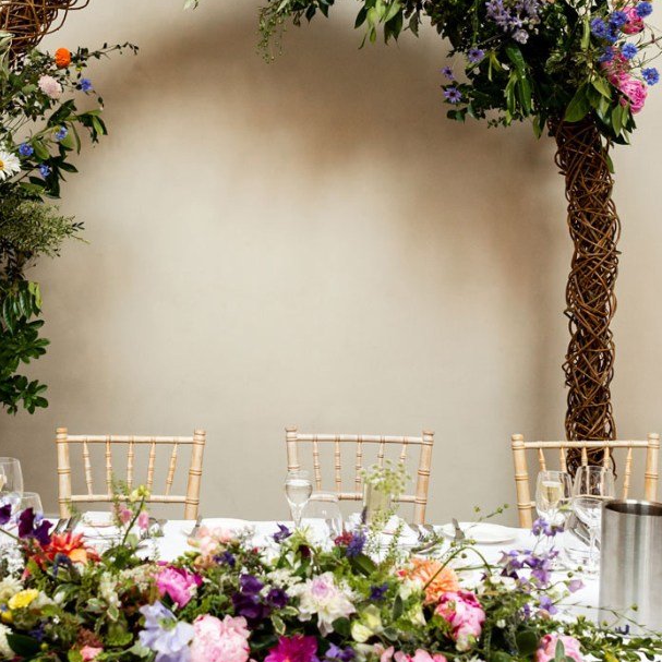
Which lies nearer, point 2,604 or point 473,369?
point 2,604

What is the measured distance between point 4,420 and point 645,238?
221 centimetres

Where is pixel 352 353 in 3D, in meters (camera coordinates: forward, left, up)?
(3.03, -0.07, -0.08)

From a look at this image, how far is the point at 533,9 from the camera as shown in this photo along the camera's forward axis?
2505 millimetres

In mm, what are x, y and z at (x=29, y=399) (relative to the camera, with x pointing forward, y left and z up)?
(2508, 857, -196)

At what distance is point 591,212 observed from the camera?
2.75m

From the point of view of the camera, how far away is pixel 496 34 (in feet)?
8.39

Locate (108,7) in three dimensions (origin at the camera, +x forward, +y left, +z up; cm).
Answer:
(288, 73, 107)

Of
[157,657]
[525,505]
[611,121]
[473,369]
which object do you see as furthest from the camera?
[473,369]

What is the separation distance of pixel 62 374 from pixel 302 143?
1.10m

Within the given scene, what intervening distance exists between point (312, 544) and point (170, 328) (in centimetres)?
189

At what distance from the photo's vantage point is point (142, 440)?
218 centimetres

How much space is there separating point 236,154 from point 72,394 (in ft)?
3.15

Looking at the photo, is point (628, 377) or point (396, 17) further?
point (628, 377)

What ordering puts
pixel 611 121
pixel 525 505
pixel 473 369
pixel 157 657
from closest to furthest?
pixel 157 657 → pixel 525 505 → pixel 611 121 → pixel 473 369

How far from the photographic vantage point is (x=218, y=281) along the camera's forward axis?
2.98 m

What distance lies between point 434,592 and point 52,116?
196cm

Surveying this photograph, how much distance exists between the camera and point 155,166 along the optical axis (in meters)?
2.94

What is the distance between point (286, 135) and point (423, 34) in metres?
0.56

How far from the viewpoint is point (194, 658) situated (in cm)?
90

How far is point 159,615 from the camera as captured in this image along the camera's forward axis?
911mm

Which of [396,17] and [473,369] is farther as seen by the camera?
[473,369]

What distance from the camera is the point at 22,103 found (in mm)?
2444
